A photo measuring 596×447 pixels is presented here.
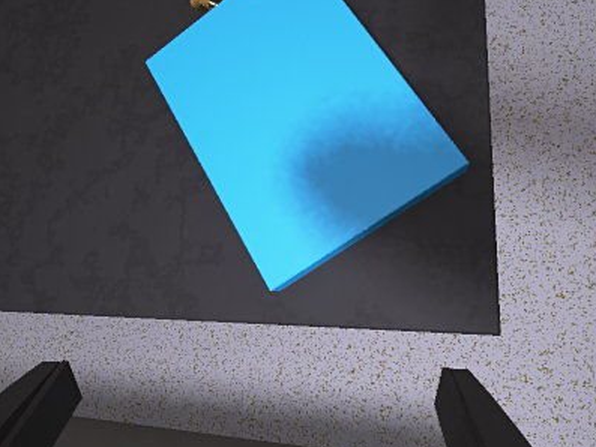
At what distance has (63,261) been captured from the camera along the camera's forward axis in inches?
15.14

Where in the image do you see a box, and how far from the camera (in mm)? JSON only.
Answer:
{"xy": [301, 119], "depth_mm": 312}

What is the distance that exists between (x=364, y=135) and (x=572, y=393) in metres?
0.848

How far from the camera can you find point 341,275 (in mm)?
305

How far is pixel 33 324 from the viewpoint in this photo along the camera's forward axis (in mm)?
1260

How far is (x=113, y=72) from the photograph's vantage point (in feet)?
1.324

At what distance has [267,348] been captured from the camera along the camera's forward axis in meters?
1.030

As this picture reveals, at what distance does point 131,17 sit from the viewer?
0.408m

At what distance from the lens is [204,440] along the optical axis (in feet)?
3.266

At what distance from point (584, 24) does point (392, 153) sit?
3.179 feet

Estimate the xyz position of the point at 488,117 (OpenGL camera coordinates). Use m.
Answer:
(0.138, 0.077, -0.292)

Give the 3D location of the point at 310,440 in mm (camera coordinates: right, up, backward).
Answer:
(30, -514, -964)

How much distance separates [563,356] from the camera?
838 mm
